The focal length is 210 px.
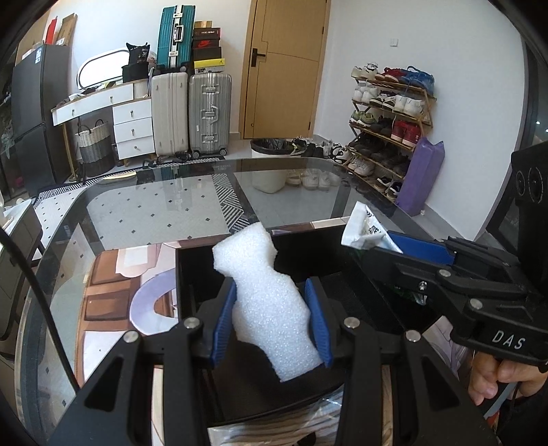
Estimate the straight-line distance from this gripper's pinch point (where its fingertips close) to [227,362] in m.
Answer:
0.085

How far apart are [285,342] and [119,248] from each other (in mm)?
251

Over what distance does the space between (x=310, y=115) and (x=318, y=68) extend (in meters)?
0.632

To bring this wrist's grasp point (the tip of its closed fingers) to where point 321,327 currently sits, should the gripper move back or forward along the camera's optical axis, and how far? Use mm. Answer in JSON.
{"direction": "back", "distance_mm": 48}

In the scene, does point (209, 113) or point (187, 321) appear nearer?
point (187, 321)

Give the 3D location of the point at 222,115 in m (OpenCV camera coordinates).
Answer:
(-0.416, -0.923, 1.511)

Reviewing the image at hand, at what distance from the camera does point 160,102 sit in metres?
1.253

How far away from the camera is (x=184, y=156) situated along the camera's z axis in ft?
5.310

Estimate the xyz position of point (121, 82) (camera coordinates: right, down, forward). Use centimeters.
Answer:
(-123.1, -117.5, 105.2)

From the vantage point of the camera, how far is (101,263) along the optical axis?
0.650 ft

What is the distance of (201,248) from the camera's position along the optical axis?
146mm

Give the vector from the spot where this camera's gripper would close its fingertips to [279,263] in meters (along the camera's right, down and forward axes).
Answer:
(0.006, -0.004, 0.051)

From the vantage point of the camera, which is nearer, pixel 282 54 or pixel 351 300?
pixel 351 300

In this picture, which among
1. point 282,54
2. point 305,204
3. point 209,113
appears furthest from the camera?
point 282,54

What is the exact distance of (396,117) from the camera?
1.167 metres

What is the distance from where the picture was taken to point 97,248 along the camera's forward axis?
219 mm

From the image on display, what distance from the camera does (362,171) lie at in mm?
1644

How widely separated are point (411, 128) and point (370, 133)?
387 millimetres

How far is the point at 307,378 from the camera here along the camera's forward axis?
138 millimetres

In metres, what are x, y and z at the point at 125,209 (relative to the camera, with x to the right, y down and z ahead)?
(-0.257, -0.032, 0.300)

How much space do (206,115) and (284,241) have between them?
1672 millimetres

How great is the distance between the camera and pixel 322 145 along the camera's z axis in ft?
6.263

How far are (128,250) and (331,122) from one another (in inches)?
94.38

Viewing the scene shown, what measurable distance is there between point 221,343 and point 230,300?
0.092 ft

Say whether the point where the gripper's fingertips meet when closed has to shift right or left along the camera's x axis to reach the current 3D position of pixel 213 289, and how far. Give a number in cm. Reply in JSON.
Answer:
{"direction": "left", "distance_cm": 5.0}

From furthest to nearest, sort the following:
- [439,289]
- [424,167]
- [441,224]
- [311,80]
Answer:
[311,80], [441,224], [424,167], [439,289]

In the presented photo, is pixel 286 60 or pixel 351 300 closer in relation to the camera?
pixel 351 300
